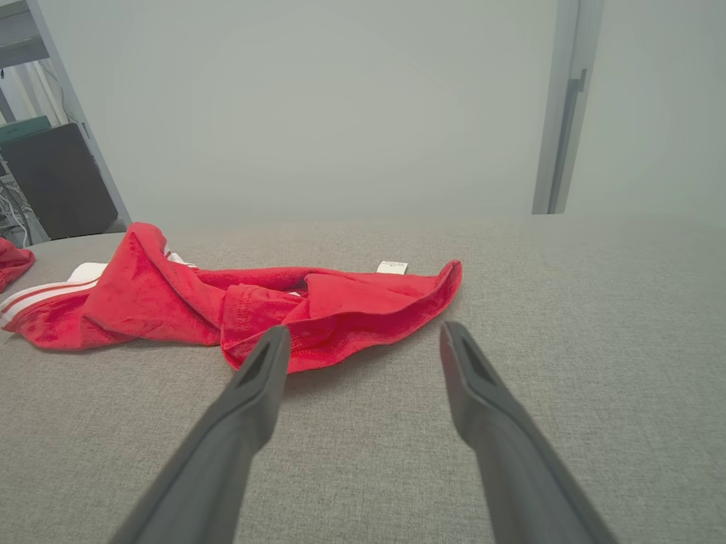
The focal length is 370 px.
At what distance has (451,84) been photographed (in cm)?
70.0

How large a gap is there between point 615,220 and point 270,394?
19.62 inches

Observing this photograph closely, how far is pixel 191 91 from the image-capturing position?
0.781 m

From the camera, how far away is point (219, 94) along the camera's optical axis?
776 millimetres

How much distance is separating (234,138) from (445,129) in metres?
0.439

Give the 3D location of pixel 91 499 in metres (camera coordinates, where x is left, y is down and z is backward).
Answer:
(0.161, 0.134, -0.204)

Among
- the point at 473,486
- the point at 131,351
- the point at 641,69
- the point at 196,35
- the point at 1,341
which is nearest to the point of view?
the point at 473,486

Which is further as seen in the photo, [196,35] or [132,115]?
[132,115]

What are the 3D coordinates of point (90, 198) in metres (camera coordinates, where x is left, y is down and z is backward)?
(1.296, -0.350, -1.772)

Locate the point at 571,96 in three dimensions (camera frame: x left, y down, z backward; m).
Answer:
(-0.368, -0.310, -0.679)

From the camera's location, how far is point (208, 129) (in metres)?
0.815

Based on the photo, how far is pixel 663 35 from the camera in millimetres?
611

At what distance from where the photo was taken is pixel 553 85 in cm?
67.6

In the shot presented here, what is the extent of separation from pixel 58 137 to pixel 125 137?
1.116m

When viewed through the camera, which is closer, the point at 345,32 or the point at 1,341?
the point at 1,341

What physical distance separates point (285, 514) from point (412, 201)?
2.320ft

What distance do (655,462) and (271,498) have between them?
0.207m

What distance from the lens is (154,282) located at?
307mm

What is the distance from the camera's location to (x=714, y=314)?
0.912 feet

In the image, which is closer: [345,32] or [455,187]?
[345,32]

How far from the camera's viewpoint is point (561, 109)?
27.29 inches

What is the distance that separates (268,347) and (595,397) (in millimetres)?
219

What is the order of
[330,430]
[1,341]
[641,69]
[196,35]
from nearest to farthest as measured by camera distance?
[330,430], [1,341], [641,69], [196,35]
